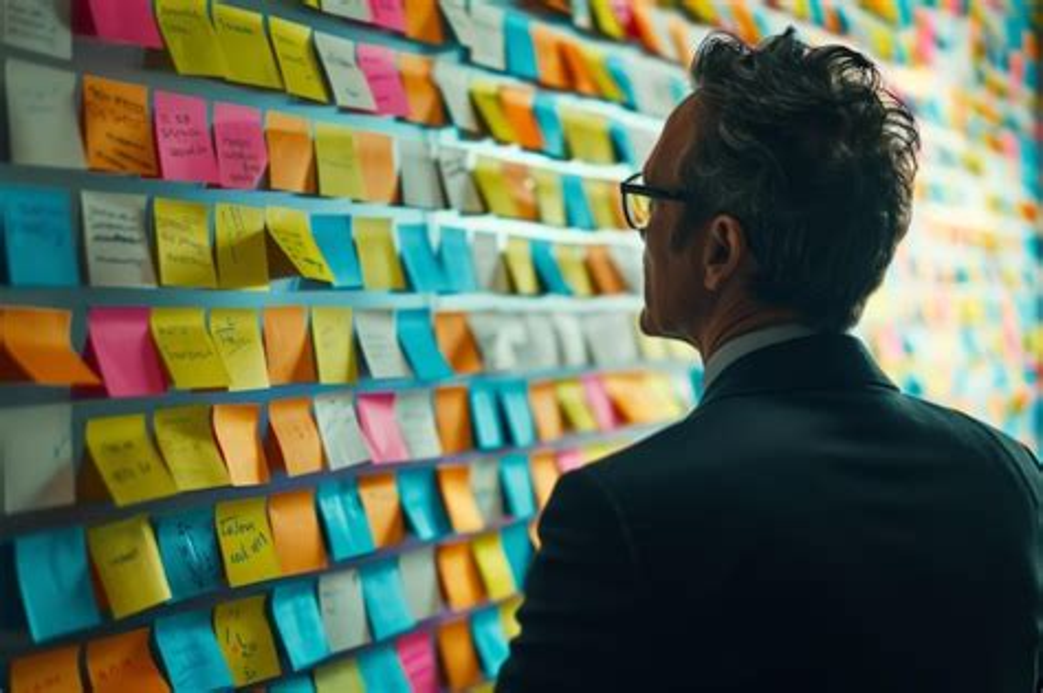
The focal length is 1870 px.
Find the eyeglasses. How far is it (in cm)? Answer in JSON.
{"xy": [643, 201], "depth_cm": 152.8}
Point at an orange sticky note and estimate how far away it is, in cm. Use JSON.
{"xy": [117, 126], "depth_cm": 146.2}
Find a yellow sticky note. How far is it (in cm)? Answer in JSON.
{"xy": [128, 564], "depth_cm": 145.8}
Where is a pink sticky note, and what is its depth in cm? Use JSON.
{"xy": [183, 139], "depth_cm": 151.7}
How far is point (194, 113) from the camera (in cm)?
153.2
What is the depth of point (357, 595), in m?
1.69
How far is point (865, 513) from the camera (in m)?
1.28
